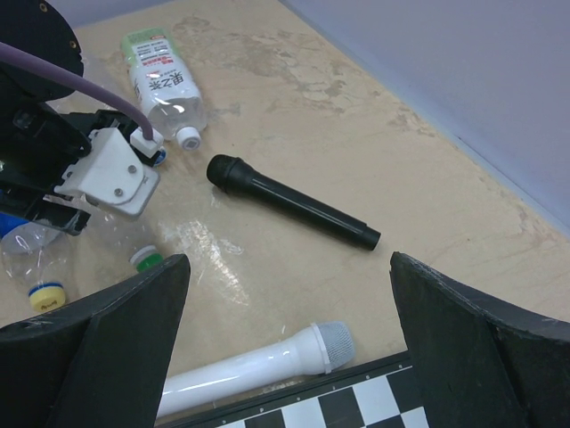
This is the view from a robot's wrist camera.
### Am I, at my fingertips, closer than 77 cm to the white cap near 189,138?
Yes

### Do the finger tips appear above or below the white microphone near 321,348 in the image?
Above

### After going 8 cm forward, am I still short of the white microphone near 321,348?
No

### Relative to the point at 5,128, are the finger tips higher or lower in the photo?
Lower

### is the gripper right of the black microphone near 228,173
Yes

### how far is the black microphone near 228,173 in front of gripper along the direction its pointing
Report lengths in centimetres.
24.0 cm

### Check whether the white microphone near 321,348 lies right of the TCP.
Yes

